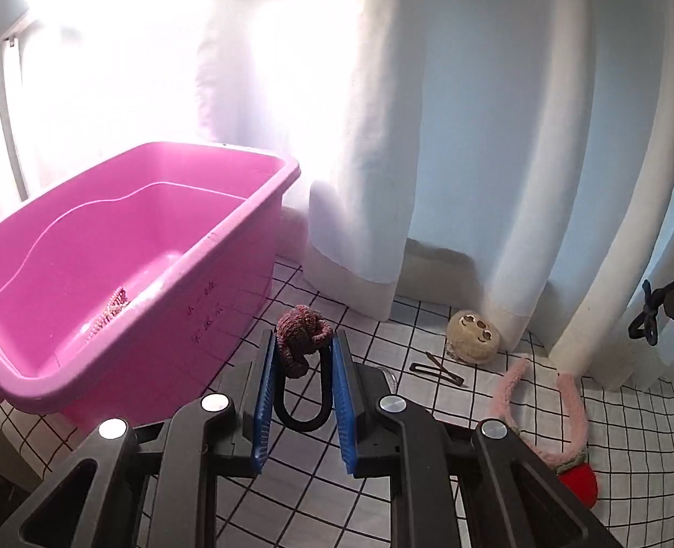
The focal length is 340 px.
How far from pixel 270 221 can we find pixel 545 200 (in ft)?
0.952

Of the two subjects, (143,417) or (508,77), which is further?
(508,77)

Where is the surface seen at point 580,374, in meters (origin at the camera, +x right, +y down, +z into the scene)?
(0.342, 0.143, 0.361)

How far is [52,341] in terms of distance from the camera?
30.1 centimetres

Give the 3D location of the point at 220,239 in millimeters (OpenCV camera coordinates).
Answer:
(-82, -24, 227)

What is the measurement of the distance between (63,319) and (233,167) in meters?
0.301

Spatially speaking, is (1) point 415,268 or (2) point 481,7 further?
(1) point 415,268

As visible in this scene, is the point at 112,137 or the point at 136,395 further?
the point at 112,137

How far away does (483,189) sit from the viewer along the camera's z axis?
37.4 cm

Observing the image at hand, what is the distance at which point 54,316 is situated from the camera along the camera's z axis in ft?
0.996

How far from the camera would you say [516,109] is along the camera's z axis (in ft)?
0.953

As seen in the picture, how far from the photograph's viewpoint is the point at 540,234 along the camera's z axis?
1.019ft

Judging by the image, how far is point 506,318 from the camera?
0.392 meters

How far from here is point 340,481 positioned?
0.274 m

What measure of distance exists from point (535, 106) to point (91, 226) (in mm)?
533

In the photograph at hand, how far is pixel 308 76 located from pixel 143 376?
0.371m

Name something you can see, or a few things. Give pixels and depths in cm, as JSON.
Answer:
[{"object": "pink fuzzy headband", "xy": [571, 409], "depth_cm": 33.4}, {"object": "mauve knitted knot", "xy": [301, 333], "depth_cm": 12.3}, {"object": "checked cloth", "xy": [304, 518], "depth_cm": 24.1}, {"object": "pink tub", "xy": [216, 305], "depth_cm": 28.0}]

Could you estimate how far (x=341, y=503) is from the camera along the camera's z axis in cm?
25.7
